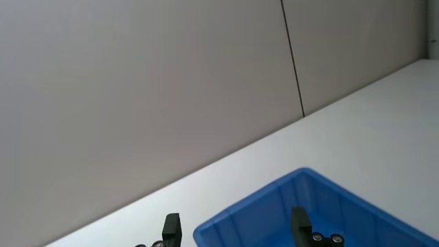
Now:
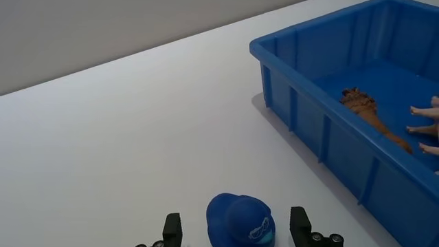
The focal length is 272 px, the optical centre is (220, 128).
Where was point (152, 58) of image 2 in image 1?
[129, 219]
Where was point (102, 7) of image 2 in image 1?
[86, 182]
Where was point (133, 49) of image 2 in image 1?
[115, 208]
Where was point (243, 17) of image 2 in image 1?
[209, 162]
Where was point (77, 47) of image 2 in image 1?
[65, 217]
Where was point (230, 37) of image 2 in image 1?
[196, 189]
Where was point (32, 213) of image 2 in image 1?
out of view
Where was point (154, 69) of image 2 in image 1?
[130, 234]
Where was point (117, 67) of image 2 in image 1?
[99, 234]
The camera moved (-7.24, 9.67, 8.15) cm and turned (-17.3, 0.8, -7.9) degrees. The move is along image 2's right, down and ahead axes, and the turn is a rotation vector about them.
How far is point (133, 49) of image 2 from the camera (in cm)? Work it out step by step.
Same point in image 1: (115, 208)
Lens distortion: small
Corrected for the turn = (115, 208) rotated by (17.3, -0.8, 7.9) degrees = (110, 109)
Shift in y = 109 - 49 = 60 px
Pixels from centre = 109 - 128 = -19 px
Depth = (focal length * move down - pixels from centre * move ahead) / shift = (272 * 9.67 - (-19) * 8.15) / 60 = (2630.24 - (-154.85)) / 60 = 2785.09 / 60 = 46.4 cm
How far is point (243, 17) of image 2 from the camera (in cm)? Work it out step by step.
Same point in image 1: (209, 162)
Lens distortion: small
Corrected for the turn = (209, 162) rotated by (17.3, -0.8, 7.9) degrees = (206, 77)
Shift in y = 77 - 17 = 60 px
Pixels from centre = 77 - 128 = -51 px
Depth = (focal length * move down - pixels from centre * move ahead) / shift = (272 * 9.67 - (-51) * 8.15) / 60 = (2630.24 - (-415.65)) / 60 = 3045.89 / 60 = 50.8 cm
